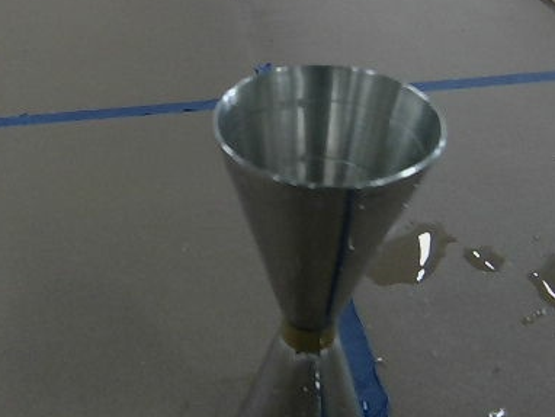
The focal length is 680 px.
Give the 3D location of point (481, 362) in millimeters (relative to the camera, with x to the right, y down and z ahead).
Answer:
(70, 53, 238)

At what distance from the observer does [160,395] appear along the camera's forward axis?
0.224 m

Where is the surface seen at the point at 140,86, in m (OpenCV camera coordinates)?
(-0.078, -0.069, 0.378)

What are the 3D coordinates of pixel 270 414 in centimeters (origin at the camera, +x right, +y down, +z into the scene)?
(-0.2, 6.0, 19.9)

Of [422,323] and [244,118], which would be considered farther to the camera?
[422,323]

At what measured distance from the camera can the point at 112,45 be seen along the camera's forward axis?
0.418 meters

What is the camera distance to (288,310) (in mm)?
168

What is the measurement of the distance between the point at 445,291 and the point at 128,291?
12.1 cm

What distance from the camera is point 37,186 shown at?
1.007 ft

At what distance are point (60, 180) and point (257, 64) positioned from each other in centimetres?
14.7

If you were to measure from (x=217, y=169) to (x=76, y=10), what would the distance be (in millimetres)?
213

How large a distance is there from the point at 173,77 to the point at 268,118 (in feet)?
0.805

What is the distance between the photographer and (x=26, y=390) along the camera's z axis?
22.4 cm

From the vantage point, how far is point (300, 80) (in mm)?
155

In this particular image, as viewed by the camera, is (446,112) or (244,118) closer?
(244,118)

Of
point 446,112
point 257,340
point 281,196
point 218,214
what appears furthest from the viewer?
point 446,112

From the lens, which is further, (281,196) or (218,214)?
(218,214)

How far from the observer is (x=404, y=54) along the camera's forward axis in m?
0.412

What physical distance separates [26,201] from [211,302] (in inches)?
4.15

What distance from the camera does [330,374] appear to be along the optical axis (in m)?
0.186

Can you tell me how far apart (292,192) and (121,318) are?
5.66 inches

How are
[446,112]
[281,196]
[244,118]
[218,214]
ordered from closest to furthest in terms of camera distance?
[281,196] < [244,118] < [218,214] < [446,112]

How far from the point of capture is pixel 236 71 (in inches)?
15.46
